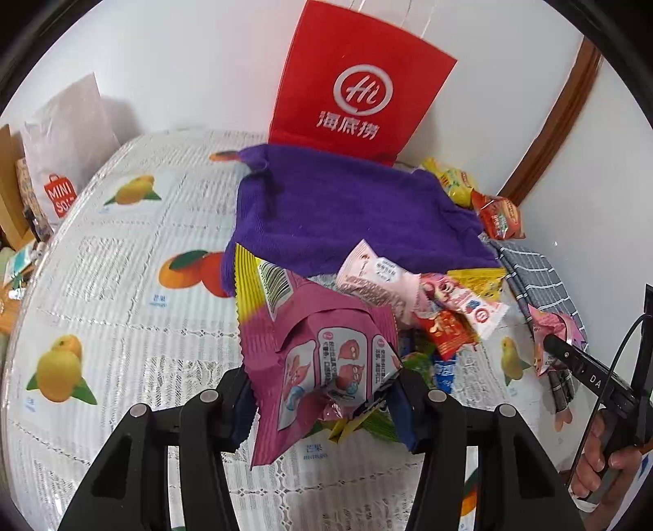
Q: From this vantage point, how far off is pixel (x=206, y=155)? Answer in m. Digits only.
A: 0.329
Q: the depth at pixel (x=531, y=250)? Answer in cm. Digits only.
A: 42.8
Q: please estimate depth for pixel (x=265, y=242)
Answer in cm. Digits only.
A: 20.5
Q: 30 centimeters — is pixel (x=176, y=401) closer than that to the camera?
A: yes
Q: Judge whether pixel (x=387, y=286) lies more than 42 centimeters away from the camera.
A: no
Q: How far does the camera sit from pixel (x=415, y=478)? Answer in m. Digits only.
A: 0.145
